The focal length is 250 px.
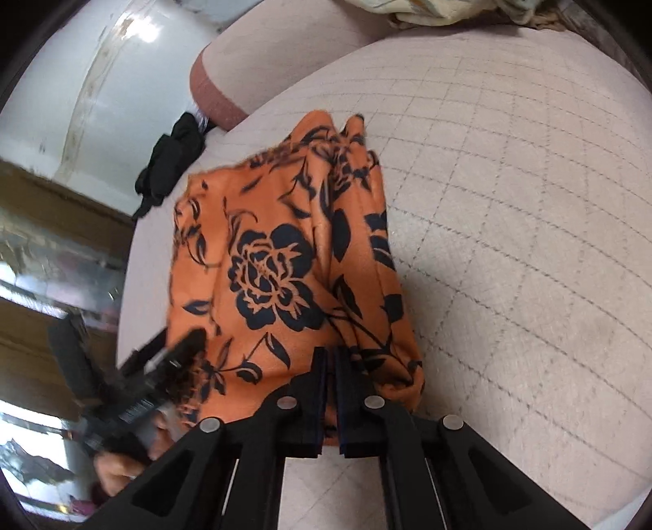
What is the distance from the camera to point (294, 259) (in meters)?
0.14

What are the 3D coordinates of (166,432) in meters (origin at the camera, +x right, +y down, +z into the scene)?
(-0.156, 0.139, 0.169)

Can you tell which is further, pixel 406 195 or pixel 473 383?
pixel 406 195

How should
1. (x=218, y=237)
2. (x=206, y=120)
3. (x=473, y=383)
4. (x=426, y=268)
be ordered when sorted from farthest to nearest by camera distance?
1. (x=206, y=120)
2. (x=218, y=237)
3. (x=426, y=268)
4. (x=473, y=383)

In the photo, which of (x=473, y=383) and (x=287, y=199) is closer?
(x=473, y=383)

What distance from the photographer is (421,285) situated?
0.443 ft

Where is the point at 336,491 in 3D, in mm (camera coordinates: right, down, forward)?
(4, 137, 125)

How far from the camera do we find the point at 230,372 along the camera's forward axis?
129mm

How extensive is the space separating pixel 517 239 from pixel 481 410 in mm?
93

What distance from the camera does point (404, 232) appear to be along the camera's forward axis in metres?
0.15

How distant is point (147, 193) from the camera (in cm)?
55.5

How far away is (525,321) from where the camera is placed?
97mm

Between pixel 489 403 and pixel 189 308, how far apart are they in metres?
0.22

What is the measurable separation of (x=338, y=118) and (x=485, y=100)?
0.520 feet

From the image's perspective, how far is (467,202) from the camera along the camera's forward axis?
12.8cm

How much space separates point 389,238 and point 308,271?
0.06 metres

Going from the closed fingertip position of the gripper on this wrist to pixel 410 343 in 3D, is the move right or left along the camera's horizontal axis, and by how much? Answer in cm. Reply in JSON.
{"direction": "right", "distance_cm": 3.8}

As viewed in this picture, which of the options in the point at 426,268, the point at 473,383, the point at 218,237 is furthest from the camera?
the point at 218,237

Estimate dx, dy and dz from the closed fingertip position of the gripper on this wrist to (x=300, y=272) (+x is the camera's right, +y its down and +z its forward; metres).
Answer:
(-0.017, -0.044, 0.003)

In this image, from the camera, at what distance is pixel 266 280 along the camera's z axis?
5.44 inches

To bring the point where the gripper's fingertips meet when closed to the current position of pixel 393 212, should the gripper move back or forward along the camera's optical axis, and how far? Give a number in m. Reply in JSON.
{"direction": "forward", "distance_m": 0.027}

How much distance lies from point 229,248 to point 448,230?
0.462 ft

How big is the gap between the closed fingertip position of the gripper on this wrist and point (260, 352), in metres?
0.04

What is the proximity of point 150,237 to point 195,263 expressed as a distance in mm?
516

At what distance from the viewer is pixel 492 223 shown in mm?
117

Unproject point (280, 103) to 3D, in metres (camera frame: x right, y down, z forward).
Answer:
(-0.087, -0.323, 0.347)
